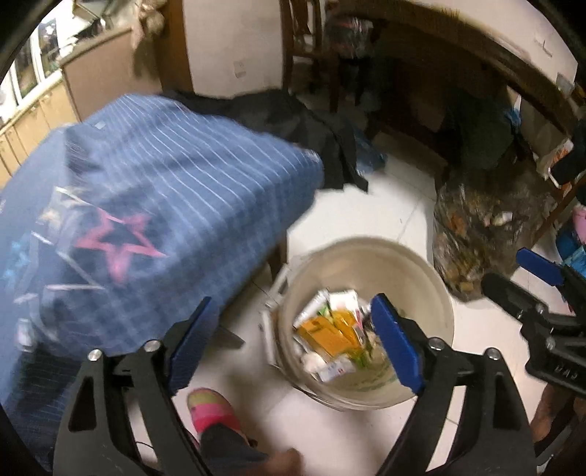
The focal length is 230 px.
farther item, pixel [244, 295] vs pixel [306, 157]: Pixel [244, 295]
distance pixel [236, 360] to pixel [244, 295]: 191mm
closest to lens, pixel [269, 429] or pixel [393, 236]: Pixel [269, 429]
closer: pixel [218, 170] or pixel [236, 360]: Pixel [218, 170]
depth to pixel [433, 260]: 714mm
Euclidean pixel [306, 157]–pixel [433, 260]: 692mm
